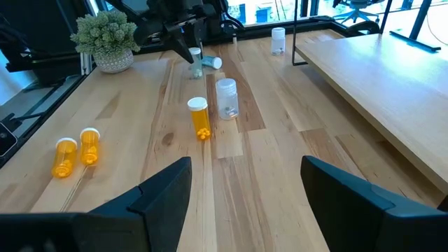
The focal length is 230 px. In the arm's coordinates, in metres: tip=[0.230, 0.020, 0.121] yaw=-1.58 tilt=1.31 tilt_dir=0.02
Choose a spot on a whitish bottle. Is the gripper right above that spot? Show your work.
Whitish bottle: at (226, 98)
Spot straight below the gripper: below the picture
Error right in the picture ≈ -0.024 m
Error up in the picture ≈ 0.235 m
Picture right, in the arm's axes = (cos(yaw), sin(yaw)) = (cos(-1.58), sin(-1.58)) = (-0.009, -1.000)
Picture up, in the arm's axes = (-sin(yaw), cos(yaw)) = (1.000, -0.009)
Move = error right × picture right + error up × picture up = -0.024 × (-0.009, -1.000) + 0.235 × (1.000, -0.009) = (0.235, 0.022) m
Target = tip + move = (0.230, 0.020) + (0.235, 0.022) = (0.465, 0.042) m
Length of the move = √(0.235² + 0.022²) = 0.236 m
Lined up (within 0.02 m)? 0.236 ≥ 0.02, so no
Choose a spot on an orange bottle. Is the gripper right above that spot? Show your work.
Orange bottle: at (199, 120)
Spot straight below the gripper: below the picture
Error right in the picture ≈ -0.062 m
Error up in the picture ≈ 0.186 m
Picture right, in the arm's axes = (cos(yaw), sin(yaw)) = (cos(-1.58), sin(-1.58)) = (-0.009, -1.000)
Picture up, in the arm's axes = (-sin(yaw), cos(yaw)) = (1.000, -0.009)
Move = error right × picture right + error up × picture up = -0.062 × (-0.009, -1.000) + 0.186 × (1.000, -0.009) = (0.187, 0.060) m
Target = tip + move = (0.230, 0.020) + (0.187, 0.060) = (0.417, 0.080) m
Length of the move = √(0.187² + 0.060²) = 0.196 m
Lined up (within 0.02 m)? 0.196 ≥ 0.02, so no
